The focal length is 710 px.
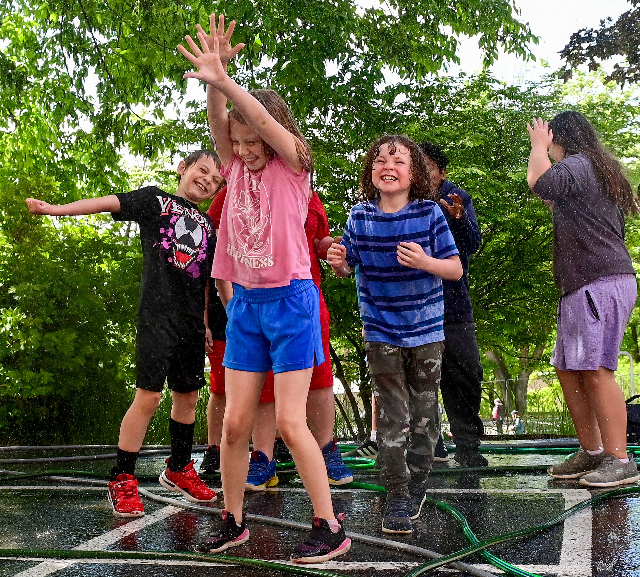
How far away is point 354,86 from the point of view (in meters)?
9.77

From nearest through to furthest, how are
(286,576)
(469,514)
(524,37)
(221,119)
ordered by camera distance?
(286,576)
(221,119)
(469,514)
(524,37)

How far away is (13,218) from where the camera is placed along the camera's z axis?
9125 mm

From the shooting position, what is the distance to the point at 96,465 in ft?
19.3

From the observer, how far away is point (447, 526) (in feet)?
10.8

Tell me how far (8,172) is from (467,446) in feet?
24.6

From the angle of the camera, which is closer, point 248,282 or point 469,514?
point 248,282

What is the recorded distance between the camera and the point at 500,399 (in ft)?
82.5

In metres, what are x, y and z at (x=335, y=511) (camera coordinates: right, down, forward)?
(0.08, 1.14, 3.64)

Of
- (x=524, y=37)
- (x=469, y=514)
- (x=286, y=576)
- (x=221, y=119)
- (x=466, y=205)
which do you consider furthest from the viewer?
(x=524, y=37)

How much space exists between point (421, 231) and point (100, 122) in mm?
8582

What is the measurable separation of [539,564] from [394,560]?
0.53 m

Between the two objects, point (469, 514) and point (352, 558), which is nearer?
point (352, 558)

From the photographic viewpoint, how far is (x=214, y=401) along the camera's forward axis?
4.86 metres

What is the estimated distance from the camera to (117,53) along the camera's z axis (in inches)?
392

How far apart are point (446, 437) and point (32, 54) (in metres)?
8.60

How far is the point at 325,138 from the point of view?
10891 mm

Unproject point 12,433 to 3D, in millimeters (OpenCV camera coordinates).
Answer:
(-3721, 1757, 8602)

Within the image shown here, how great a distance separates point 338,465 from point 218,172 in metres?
1.94

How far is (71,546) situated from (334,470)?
1.76 metres

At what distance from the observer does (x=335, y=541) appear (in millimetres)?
2787

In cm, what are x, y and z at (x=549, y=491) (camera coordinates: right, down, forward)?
(131, 116, 405)
